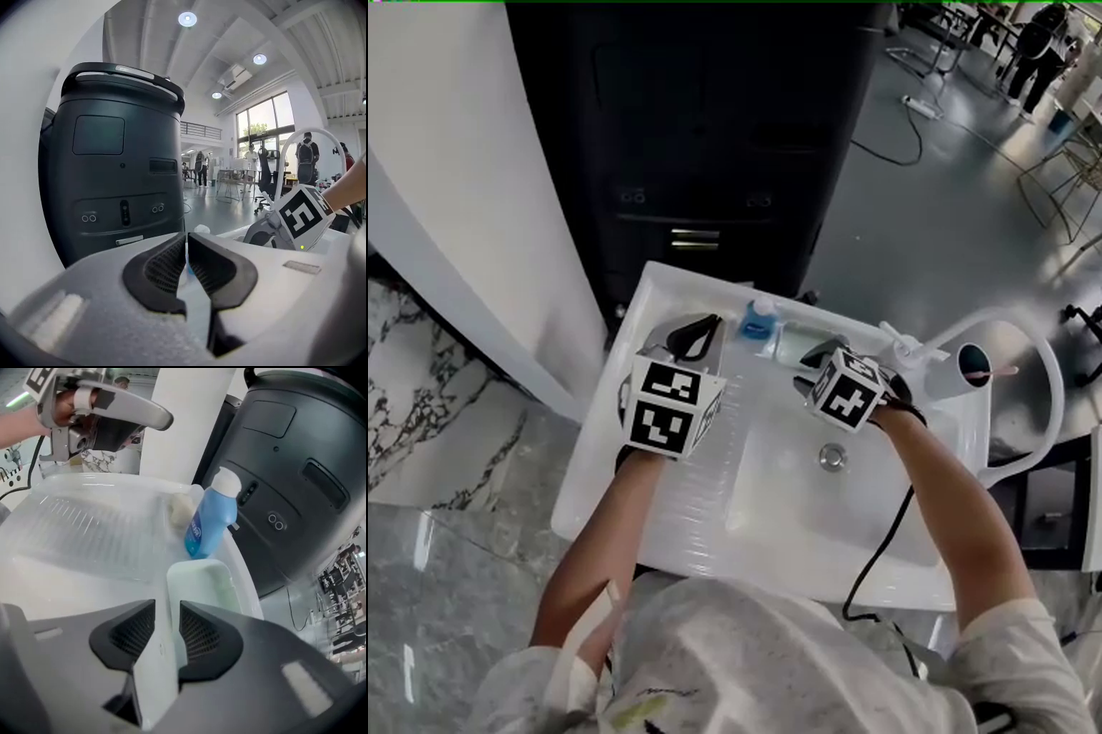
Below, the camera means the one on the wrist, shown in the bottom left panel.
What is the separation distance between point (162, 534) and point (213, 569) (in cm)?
10.1

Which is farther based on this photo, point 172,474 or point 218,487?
point 172,474

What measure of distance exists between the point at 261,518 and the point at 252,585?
0.781 ft

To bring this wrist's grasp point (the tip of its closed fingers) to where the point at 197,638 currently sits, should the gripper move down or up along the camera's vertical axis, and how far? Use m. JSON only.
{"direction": "down", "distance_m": 0.027}

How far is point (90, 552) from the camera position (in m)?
0.148

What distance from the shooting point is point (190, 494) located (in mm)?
270

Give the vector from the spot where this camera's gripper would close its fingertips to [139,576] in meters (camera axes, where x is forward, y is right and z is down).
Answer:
(0.050, -0.044, -0.011)

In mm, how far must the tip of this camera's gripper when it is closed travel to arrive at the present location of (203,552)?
82

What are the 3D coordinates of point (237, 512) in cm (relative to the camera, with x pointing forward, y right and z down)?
(33.8, 18.6, -12.6)

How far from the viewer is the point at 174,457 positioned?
0.349 m

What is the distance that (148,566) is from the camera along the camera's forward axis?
0.169m

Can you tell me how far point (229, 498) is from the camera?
0.326ft

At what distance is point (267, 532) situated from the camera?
0.271 m

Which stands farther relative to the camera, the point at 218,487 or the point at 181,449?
the point at 181,449

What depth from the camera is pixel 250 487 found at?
0.278 m

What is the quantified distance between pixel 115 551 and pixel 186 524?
5.37 inches

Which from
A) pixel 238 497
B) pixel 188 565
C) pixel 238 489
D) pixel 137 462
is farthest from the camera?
pixel 137 462

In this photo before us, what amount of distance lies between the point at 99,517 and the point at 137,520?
0.088 meters

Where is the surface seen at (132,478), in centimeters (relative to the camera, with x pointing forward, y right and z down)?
(21.8, -12.0, -18.0)

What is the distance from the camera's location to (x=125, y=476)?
0.209 meters

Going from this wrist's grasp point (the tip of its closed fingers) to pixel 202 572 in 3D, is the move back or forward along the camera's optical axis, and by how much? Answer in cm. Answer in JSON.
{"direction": "forward", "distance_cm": 3.9}

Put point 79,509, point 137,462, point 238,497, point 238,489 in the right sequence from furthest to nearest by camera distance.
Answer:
point 137,462, point 238,497, point 79,509, point 238,489

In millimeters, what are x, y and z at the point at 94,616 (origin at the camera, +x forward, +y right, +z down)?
(53, -59, 47)

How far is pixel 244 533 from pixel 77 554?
437 millimetres

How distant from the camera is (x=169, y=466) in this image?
0.374 meters

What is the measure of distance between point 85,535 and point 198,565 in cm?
21.2

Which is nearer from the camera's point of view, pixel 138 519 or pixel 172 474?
pixel 138 519
